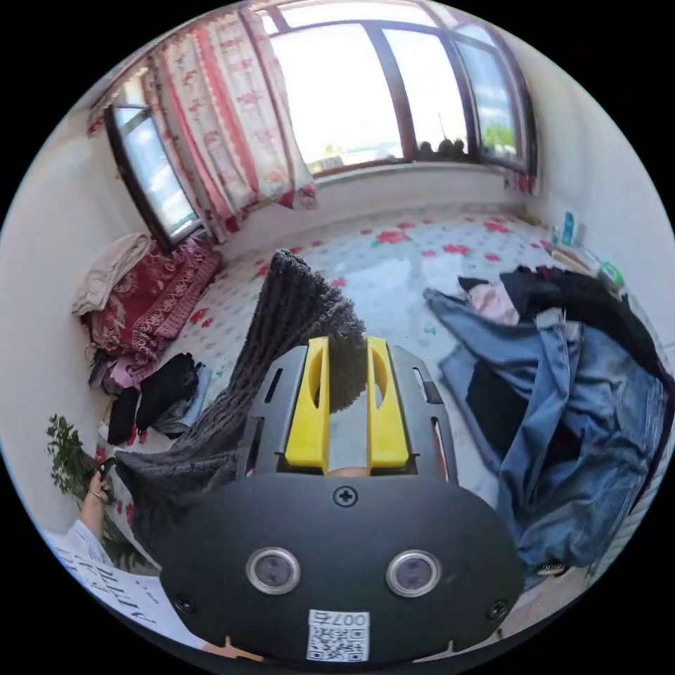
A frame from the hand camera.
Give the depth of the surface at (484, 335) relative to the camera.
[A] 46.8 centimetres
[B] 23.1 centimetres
[A] 46.8 centimetres
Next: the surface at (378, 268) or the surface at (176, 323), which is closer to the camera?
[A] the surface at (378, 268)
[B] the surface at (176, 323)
[A] the surface at (378, 268)
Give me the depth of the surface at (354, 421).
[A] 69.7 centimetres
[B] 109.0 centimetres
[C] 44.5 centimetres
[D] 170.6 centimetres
[C] 44.5 centimetres
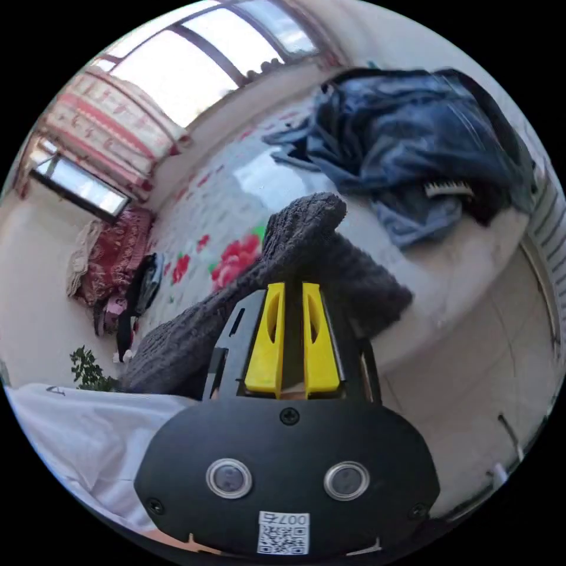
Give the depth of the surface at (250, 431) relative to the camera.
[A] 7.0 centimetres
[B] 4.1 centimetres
[B] 4.1 centimetres
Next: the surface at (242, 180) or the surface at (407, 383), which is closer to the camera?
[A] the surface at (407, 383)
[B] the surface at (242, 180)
[A] the surface at (407, 383)
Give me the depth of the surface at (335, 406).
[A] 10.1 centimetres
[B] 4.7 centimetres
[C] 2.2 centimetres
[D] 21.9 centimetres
[B] 4.7 centimetres
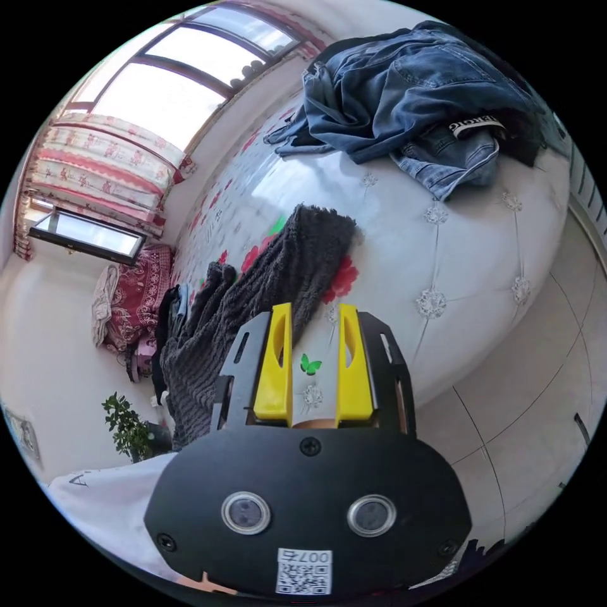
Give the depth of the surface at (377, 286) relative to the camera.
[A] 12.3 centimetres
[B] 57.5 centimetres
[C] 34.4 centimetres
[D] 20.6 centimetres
[D] 20.6 centimetres
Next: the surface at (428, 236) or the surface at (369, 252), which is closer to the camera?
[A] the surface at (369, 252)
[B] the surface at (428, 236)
[B] the surface at (428, 236)
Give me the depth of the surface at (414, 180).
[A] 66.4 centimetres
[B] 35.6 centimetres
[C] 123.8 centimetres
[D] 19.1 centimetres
[D] 19.1 centimetres
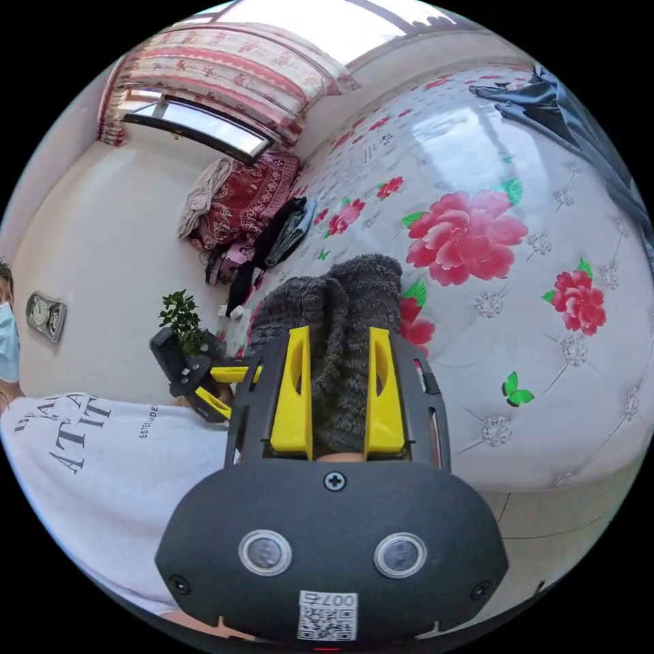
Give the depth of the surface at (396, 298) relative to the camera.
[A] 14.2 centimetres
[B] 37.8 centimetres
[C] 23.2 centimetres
[C] 23.2 centimetres
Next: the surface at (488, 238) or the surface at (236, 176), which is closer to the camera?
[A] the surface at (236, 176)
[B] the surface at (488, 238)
[B] the surface at (488, 238)
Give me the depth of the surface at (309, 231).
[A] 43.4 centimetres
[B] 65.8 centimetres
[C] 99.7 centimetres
[B] 65.8 centimetres
